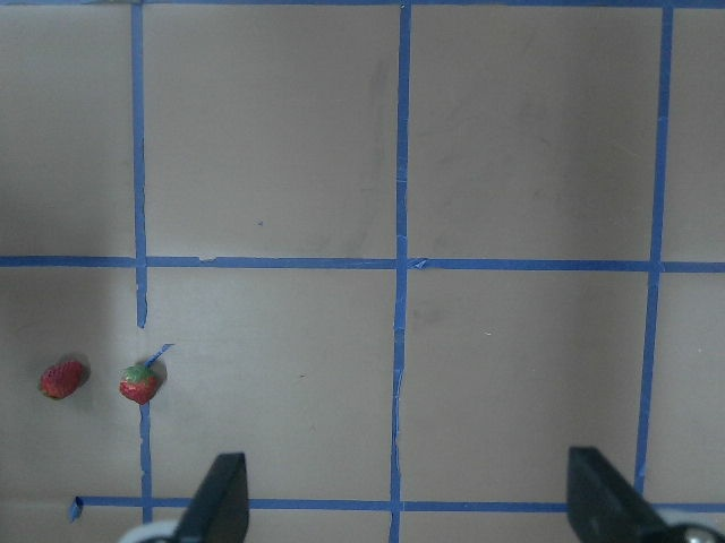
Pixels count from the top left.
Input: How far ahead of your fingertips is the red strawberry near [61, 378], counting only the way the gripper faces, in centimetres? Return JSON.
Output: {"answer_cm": 30.9}
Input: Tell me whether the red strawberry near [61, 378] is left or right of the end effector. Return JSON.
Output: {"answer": "left"}
